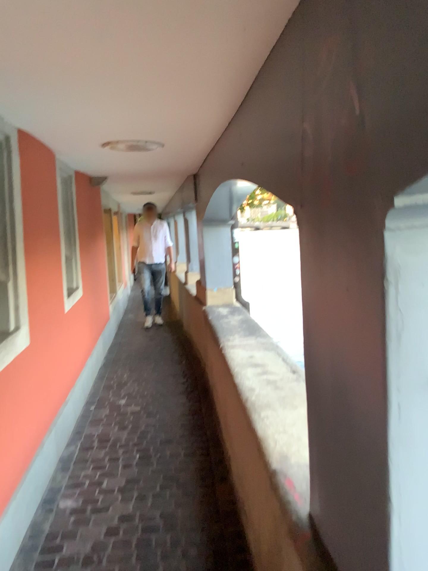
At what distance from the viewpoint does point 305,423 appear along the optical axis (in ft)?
5.40

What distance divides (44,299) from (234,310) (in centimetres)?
182

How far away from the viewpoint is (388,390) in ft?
2.76

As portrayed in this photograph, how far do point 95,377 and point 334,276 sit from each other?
3.85m

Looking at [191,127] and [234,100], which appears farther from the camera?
[191,127]

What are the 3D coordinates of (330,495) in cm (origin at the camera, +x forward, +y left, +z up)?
(114, -28, -52)

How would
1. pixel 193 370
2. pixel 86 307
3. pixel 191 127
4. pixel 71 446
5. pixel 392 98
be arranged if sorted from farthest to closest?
pixel 193 370
pixel 86 307
pixel 71 446
pixel 191 127
pixel 392 98

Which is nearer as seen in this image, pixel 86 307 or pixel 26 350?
pixel 26 350

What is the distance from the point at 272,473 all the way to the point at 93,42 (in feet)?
4.85

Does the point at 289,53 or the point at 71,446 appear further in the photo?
the point at 71,446

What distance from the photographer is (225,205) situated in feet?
13.6

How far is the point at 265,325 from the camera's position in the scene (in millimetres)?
3488

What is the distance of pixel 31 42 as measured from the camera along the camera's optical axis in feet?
4.57

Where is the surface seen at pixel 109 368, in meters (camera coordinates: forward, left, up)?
(4.74, 1.04, -0.89)

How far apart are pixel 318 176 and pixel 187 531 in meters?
1.89

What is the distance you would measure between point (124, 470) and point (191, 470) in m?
0.40

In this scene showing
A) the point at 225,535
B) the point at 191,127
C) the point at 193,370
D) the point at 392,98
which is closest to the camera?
the point at 392,98

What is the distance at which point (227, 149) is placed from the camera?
9.07 ft

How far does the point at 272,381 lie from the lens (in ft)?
7.82

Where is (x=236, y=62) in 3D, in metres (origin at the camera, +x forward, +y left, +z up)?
(1.57, -0.08, 0.72)

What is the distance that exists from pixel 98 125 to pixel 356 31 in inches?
77.3

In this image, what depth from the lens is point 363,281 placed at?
0.85 meters

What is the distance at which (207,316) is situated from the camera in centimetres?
425
